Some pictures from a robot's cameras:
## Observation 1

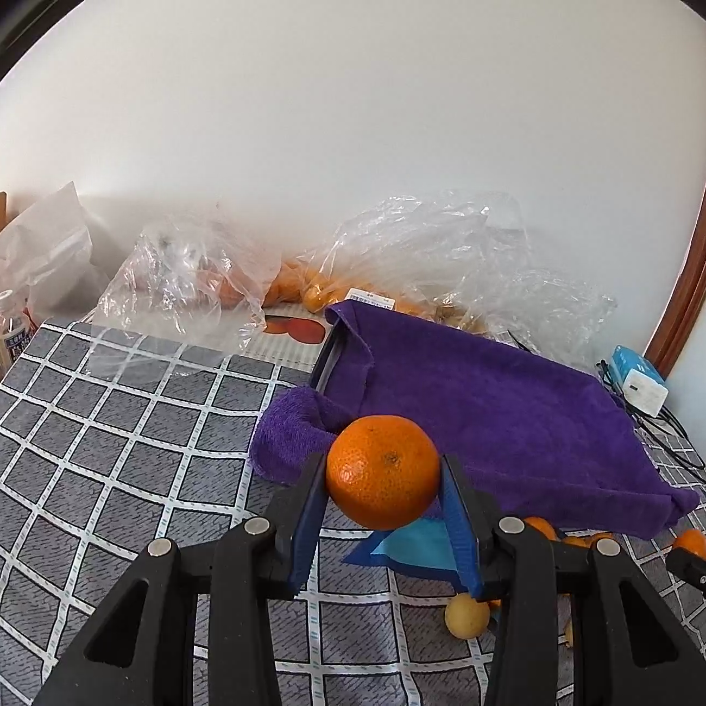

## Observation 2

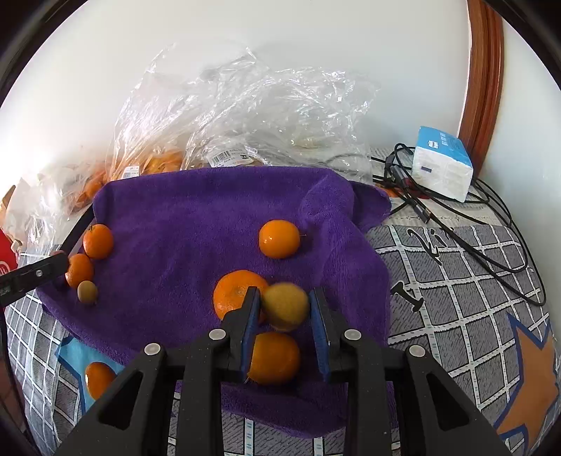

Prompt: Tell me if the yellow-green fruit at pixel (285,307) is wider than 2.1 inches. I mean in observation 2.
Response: no

